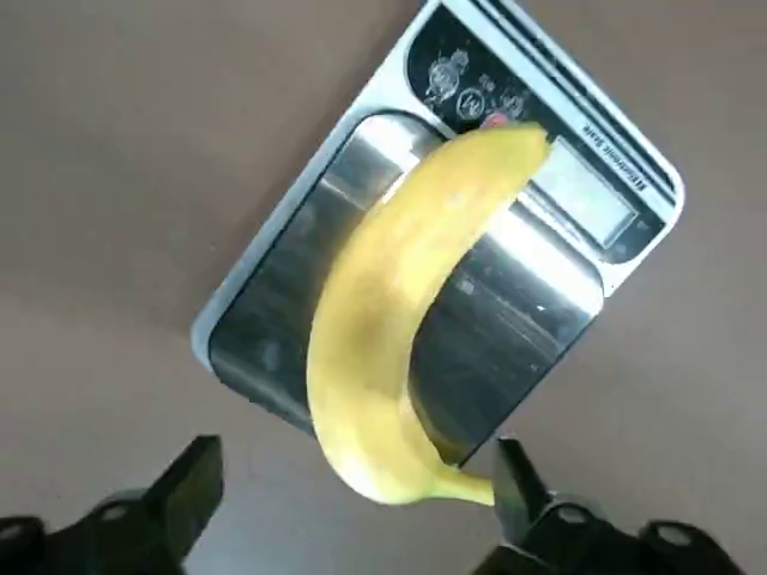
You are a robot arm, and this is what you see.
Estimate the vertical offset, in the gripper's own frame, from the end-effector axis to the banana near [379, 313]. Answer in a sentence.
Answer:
In the wrist camera image, the vertical offset of the banana near [379, 313] from the gripper's pointing line is 1.6 inches up.
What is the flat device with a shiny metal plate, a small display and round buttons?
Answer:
An electronic scale
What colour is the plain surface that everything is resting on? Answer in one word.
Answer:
Brown
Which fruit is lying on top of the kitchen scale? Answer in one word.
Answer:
Banana
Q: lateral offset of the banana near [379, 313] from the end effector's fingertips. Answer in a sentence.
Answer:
Measured sideways from the fingers, the position of the banana near [379, 313] is 0.2 inches right.
